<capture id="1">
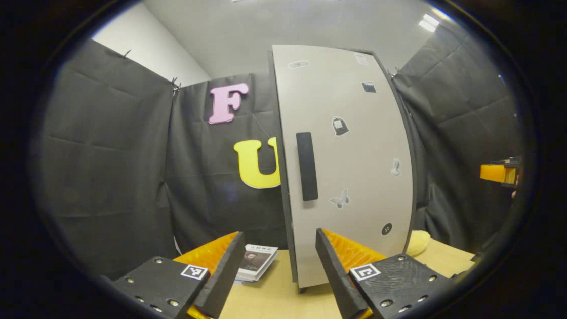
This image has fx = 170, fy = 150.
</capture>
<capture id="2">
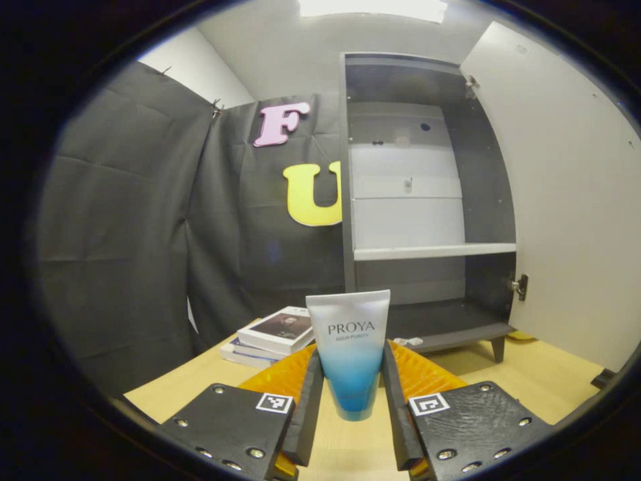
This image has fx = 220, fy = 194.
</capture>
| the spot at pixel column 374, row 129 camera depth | 66.3 cm. |
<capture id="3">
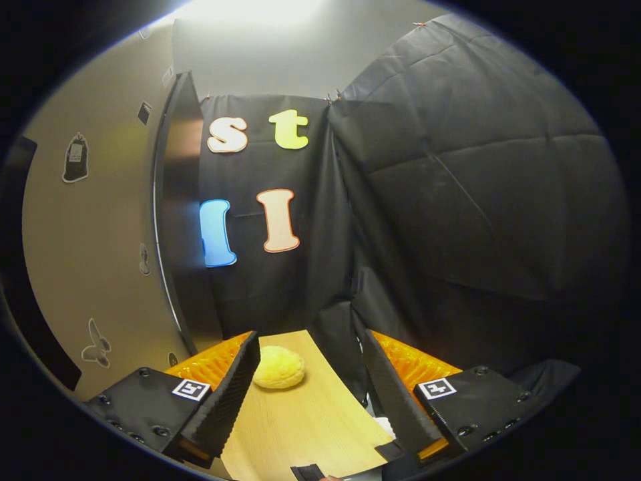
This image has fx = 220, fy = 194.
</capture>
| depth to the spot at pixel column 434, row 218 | 45.4 cm. |
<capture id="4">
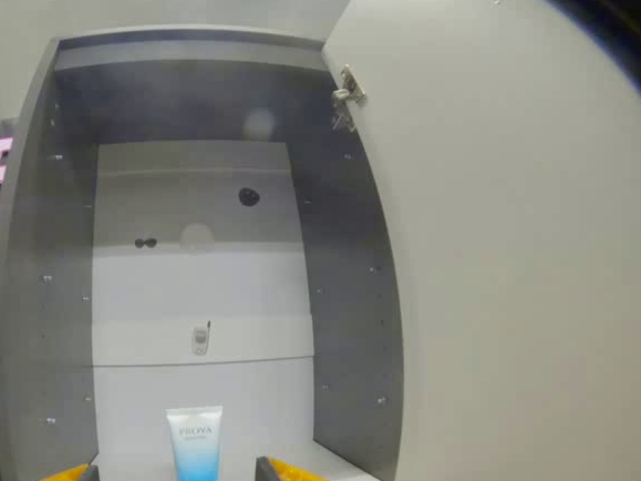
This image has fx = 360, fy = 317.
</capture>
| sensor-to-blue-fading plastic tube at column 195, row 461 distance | 25.1 cm. |
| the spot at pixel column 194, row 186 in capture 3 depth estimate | 47.5 cm. |
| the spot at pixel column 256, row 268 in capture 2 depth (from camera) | 94.6 cm. |
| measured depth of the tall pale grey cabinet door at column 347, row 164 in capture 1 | 40.6 cm. |
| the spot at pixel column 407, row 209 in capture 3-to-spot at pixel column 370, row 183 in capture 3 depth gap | 13.4 cm. |
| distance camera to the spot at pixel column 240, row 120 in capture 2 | 105.1 cm. |
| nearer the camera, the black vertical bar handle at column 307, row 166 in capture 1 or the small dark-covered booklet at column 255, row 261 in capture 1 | The black vertical bar handle. |
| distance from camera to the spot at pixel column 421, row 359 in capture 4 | 30.4 cm. |
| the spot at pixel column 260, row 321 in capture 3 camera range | 76.4 cm. |
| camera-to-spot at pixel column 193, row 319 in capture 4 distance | 52.7 cm. |
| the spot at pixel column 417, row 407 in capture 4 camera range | 29.1 cm. |
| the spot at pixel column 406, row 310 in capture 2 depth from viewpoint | 55.0 cm. |
